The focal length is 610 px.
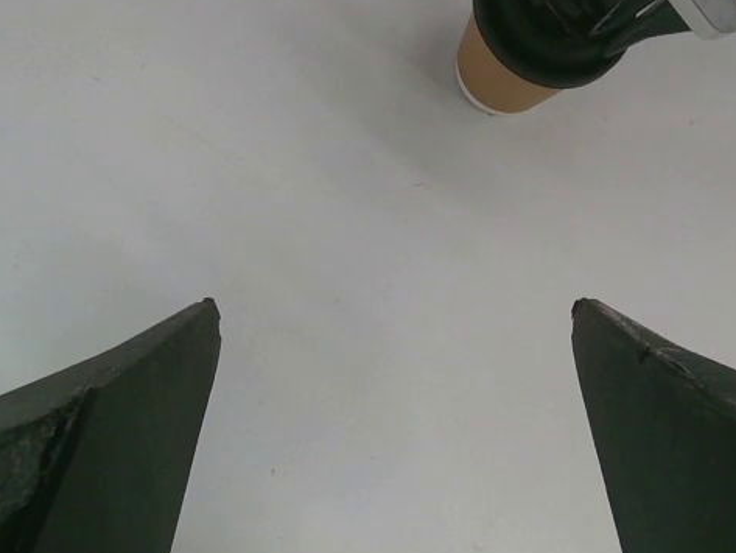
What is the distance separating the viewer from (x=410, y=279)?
370 millimetres

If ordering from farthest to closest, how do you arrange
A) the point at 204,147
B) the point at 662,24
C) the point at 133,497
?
the point at 204,147 → the point at 662,24 → the point at 133,497

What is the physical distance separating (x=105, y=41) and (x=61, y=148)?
74 millimetres

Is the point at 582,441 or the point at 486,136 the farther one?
the point at 486,136

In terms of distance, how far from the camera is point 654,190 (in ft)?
1.293

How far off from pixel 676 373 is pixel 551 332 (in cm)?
28.5

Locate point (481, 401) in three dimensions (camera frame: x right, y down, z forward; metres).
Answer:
(0.068, 0.074, 0.362)

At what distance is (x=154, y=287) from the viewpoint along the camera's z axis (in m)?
0.356

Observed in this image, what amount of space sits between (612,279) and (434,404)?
139mm

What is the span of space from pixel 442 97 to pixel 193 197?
170 mm

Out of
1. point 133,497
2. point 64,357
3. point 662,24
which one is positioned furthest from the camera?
point 64,357

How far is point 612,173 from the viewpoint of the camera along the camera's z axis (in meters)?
0.393

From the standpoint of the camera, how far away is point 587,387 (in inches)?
5.42

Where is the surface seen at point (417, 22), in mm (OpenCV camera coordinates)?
(34, -171, 399)

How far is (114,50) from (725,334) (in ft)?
1.404

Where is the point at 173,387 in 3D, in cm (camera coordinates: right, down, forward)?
(-3.8, 2.2, 12.3)

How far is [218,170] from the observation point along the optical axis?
1.214 ft

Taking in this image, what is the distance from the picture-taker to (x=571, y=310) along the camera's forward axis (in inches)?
14.93

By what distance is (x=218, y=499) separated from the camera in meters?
0.341

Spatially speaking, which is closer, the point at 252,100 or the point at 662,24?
the point at 662,24

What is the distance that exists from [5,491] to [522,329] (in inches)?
12.91

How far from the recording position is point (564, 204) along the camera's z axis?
387mm

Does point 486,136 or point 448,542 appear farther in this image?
point 486,136
